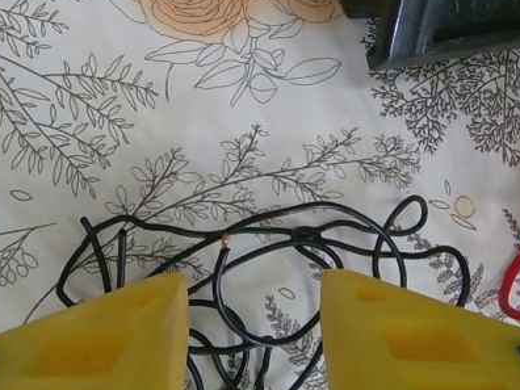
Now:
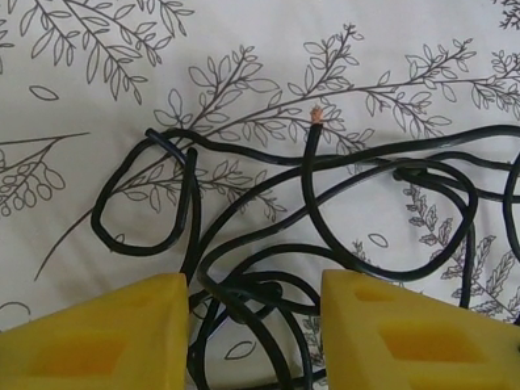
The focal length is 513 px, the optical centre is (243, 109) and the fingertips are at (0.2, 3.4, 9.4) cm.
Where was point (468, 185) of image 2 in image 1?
[353, 248]
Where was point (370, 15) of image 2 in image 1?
[273, 115]
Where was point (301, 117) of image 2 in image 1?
[220, 200]
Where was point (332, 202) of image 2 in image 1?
[247, 265]
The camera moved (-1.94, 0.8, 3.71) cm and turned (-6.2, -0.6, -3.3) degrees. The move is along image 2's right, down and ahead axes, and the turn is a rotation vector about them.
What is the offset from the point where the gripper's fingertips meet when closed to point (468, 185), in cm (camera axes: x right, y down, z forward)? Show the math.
In image 1: (353, 248)
Lens distortion: small
With the camera's turn undone = (353, 248) rotated by (6.2, 0.6, 3.3) degrees = (350, 196)
Parallax in x = 350 − 468 = -118 px
Pixels from centre = 350 − 243 = 107 px
Depth = (focal length × move right − pixels from centre × move ahead) / parallax = (513 × (-1.94) − 107 × 3.71) / (-118) = (-995.22 − 396.97) / (-118) = -1392.19 / (-118) = 11.8 cm
Right of the camera = (x − centre x) × depth / focal length = (468 − 243) × 11.8 / 513 = 5.2 cm
Down from the camera = (y − centre y) × depth / focal length = (185 − 109) × 11.8 / 513 = 1.7 cm
From the fingertips = (right, down, depth) − fingertips = (5.2, 1.7, 11.8) − (0.2, 3.4, 9.4) = (5.0, -1.7, 2.4) cm
Would closing now pinch that exact spot? no
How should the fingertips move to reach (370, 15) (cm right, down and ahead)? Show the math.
In image 1: (273, 115)
Lens distortion: small
With the camera's turn undone = (273, 115) rotated by (6.2, 0.6, 3.3) degrees = (280, 61)
Parallax in x = 280 − 370 = -90 px
Pixels from centre = 280 − 243 = 37 px
Depth = (focal length × move right − pixels from centre × move ahead) / parallax = (513 × (-1.94) − 37 × 3.71) / (-90) = (-995.22 − 137.27) / (-90) = -1132.49 / (-90) = 12.6 cm
Right of the camera = (x − centre x) × depth / focal length = (370 − 243) × 12.6 / 513 = 3.1 cm
Down from the camera = (y − centre y) × depth / focal length = (15 − 109) × 12.6 / 513 = -2.3 cm
From the fingertips = (right, down, depth) − fingertips = (3.1, -2.3, 12.6) − (0.2, 3.4, 9.4) = (2.9, -5.7, 3.2) cm
Would closing now pinch that exact spot? no
